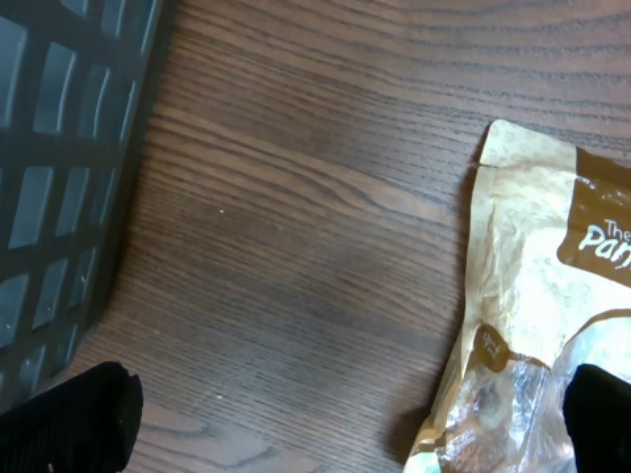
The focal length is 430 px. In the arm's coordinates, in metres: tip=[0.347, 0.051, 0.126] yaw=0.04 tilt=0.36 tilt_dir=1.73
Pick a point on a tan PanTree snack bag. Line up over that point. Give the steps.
Tan PanTree snack bag: pixel (613, 270)
Spot straight below the gripper: (346, 275)
Gap right in the image ≈ 0.123 m
Gap up in the image ≈ 0.010 m
Image right, in the arm's axes = (cos(yaw), sin(yaw)) = (cos(0.04), sin(0.04)) = (0.999, 0.040)
Image up, in the arm's axes = (-sin(yaw), cos(yaw)) = (-0.040, 0.999)
Move = gap right × image right + gap up × image up = 0.123 × (0.999, 0.040) + 0.010 × (-0.040, 0.999) = (0.122, 0.015) m
Target = tip + move = (0.347, 0.051) + (0.122, 0.015) = (0.469, 0.066) m
Length of the move = √(0.122² + 0.015²) = 0.123 m
Already lined up (within 0.02 m)? 0.123 ≥ 0.02, so no
